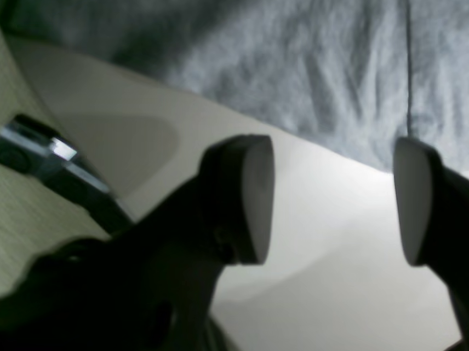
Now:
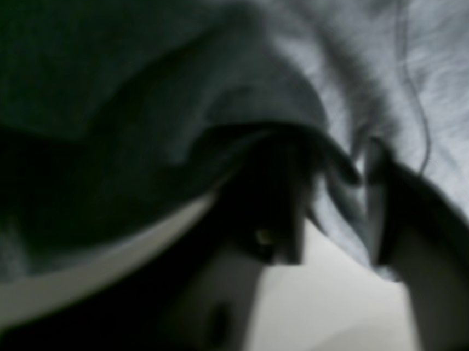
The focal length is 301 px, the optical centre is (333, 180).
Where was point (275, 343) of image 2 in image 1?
[319, 207]
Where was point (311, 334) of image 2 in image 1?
[346, 207]
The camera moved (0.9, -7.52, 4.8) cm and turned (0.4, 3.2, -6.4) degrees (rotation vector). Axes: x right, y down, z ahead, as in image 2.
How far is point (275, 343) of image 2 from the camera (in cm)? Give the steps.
Same point in image 1: (319, 207)
Lens distortion: small
Without the rotation = (319, 207) rotated by (-0.4, -3.2, 6.4) degrees = (299, 207)
Parallax in y = 207 - 343 = -136 px
Pixels from centre = 207 - 180 = 27 px
Depth = (focal length * move down - pixels from centre * move ahead) / parallax = (301 * (-7.52) - 27 * 4.8) / (-136) = (-2263.52 - 129.6) / (-136) = -2393.12 / (-136) = 17.6 cm
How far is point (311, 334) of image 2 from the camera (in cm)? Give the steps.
Same point in image 1: (346, 207)
Lens distortion: small
Without the rotation = (346, 207) rotated by (-0.4, -3.2, 6.4) degrees = (326, 209)
Parallax in y = 209 - 334 = -125 px
Pixels from centre = 209 - 180 = 29 px
Depth = (focal length * move down - pixels from centre * move ahead) / parallax = (301 * (-7.52) - 29 * 4.8) / (-125) = (-2263.52 - 139.2) / (-125) = -2402.72 / (-125) = 19.2 cm
